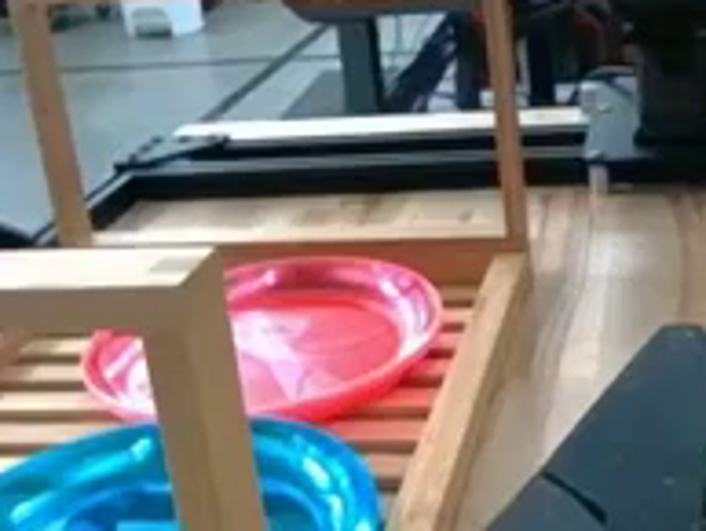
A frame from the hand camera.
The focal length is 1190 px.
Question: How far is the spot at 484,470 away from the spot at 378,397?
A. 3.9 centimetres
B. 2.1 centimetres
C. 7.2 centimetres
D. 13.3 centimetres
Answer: C. 7.2 centimetres

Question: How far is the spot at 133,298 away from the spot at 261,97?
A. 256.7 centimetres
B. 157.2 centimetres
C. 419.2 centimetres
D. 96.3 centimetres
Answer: C. 419.2 centimetres

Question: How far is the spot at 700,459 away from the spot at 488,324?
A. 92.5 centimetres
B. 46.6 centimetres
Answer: B. 46.6 centimetres

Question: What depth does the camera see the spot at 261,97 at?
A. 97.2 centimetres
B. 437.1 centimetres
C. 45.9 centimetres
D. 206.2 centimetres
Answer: B. 437.1 centimetres

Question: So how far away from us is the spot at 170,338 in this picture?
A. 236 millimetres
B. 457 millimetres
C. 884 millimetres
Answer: A. 236 millimetres

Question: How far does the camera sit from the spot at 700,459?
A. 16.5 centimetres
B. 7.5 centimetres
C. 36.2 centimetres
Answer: B. 7.5 centimetres

